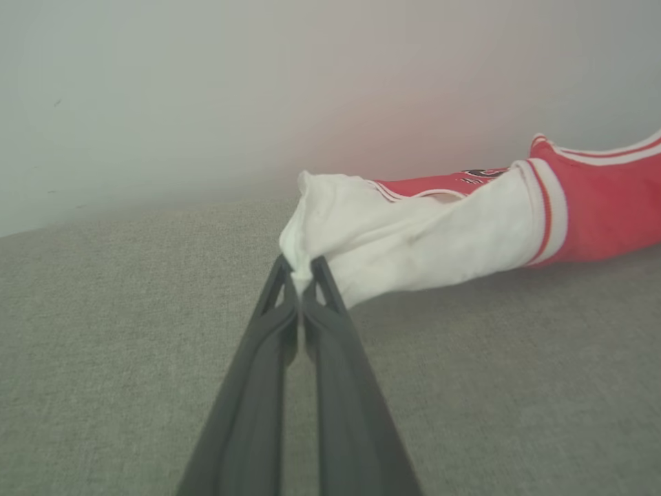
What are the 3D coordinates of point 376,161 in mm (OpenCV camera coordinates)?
(59, -113, 438)

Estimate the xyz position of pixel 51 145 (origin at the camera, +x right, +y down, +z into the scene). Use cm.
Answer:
(-31.5, -11.6, 35.5)

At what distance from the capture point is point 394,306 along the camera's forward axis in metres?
0.21

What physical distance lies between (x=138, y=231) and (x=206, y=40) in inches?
7.80

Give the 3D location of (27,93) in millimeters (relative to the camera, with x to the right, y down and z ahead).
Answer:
(-311, -159, 316)

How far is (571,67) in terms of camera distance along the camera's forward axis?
39.7cm

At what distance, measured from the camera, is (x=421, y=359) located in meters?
0.18

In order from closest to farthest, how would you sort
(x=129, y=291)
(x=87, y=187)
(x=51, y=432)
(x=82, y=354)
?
(x=51, y=432) < (x=82, y=354) < (x=129, y=291) < (x=87, y=187)

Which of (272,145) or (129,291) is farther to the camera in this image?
(272,145)

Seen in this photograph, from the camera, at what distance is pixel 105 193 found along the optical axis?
40.8 centimetres

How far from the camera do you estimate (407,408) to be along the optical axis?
166mm

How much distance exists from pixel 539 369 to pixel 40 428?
10.13 inches

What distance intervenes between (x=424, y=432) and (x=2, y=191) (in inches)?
20.55

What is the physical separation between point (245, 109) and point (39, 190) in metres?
0.28

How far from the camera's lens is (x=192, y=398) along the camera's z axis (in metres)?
0.17

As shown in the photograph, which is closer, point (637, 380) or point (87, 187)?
point (637, 380)

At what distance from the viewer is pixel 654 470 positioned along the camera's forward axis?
146 millimetres

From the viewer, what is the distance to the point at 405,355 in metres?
0.19

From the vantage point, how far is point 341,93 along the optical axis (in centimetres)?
37.4

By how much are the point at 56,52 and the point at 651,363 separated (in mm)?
517

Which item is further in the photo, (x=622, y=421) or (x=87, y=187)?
(x=87, y=187)

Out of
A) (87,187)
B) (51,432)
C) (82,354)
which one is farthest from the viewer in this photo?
(87,187)
